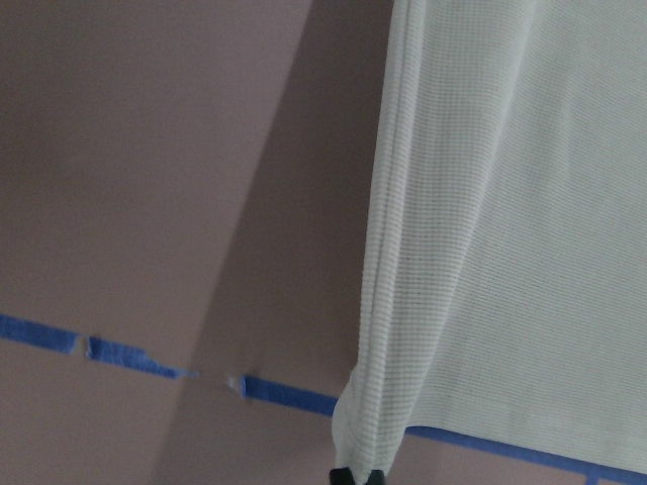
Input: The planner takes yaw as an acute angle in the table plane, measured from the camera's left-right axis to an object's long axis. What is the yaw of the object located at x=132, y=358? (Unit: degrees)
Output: 20
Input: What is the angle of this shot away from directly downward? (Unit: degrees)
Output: 15
